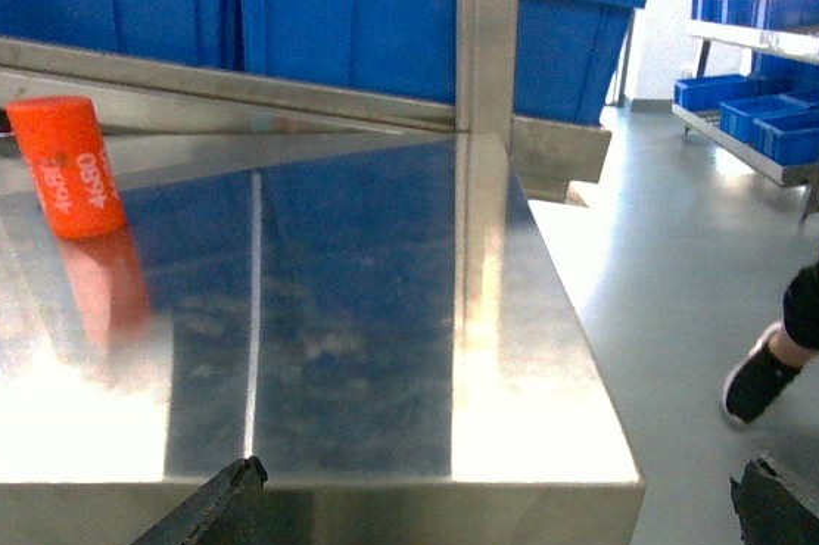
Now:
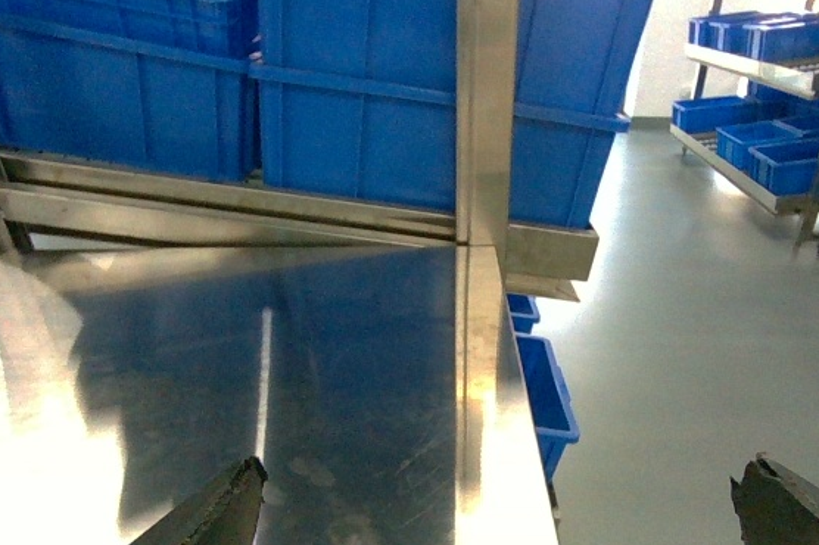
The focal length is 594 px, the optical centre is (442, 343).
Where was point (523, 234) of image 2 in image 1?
[529, 129]
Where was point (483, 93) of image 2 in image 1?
out of view
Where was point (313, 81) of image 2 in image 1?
out of view
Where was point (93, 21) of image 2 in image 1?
out of view
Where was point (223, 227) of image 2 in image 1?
[200, 113]
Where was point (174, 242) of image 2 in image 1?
[146, 132]
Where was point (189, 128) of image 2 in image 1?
[163, 13]
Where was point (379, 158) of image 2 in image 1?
[371, 41]
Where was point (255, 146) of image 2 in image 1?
[237, 39]
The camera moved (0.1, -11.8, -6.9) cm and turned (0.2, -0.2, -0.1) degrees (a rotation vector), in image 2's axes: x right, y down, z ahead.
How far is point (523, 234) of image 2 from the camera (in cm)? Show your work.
Same point in image 1: (529, 129)
Lens distortion: small
Without the rotation = (529, 129) rotated by (-0.2, 0.2, 0.1) degrees = (531, 131)
Shift in y = 131 - 234 = -103 px
Pixels from centre = 131 - 343 = -212 px
Depth = (focal length * move down - pixels from centre * move ahead) / shift = (594 * (-11.8) - (-212) * (-6.9)) / (-103) = (-7009.2 - 1462.8) / (-103) = -8472 / (-103) = 82.3 cm
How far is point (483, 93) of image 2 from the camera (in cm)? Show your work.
Same point in image 1: out of view, so can't triangulate
Depth ≈ 65.6 cm
